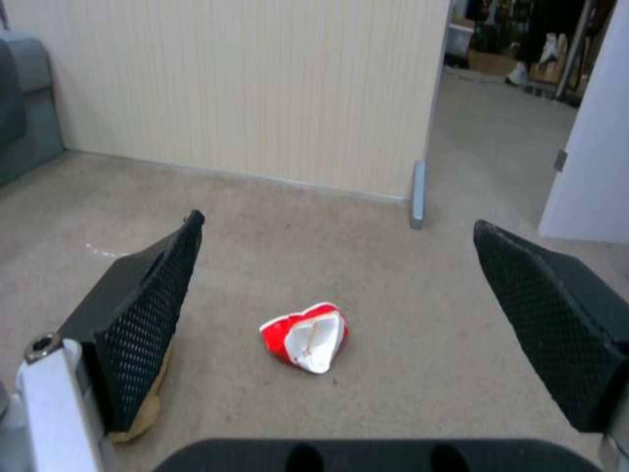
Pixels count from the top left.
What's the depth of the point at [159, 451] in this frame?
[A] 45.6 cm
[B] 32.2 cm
A
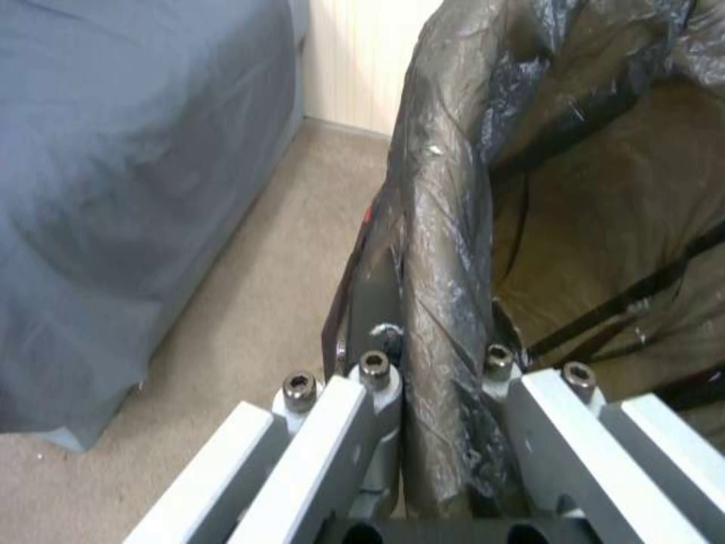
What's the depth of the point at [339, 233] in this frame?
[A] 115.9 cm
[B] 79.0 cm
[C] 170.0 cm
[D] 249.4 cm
B
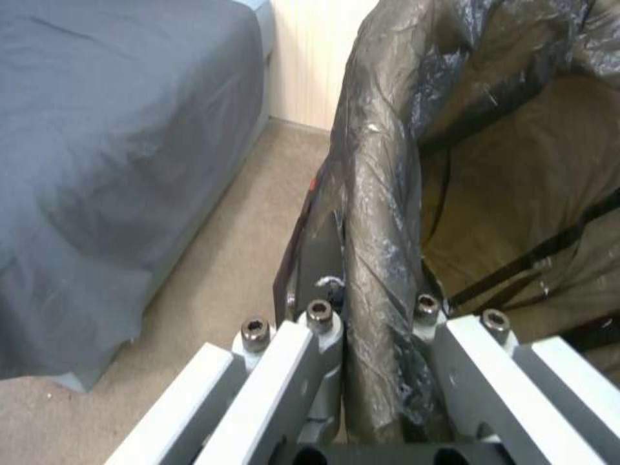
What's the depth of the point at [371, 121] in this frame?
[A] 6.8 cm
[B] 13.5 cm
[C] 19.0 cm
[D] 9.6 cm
D
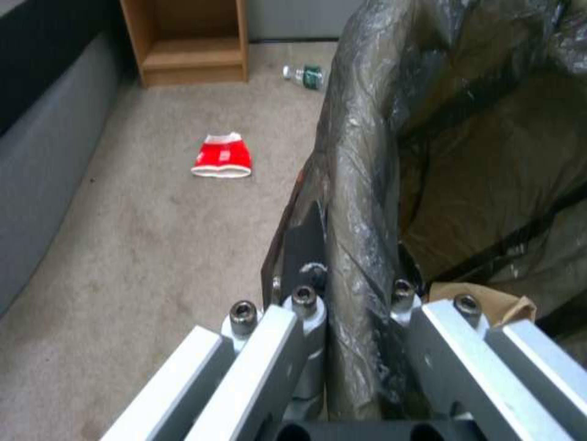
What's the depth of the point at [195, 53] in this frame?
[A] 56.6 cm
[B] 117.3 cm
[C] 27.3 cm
B
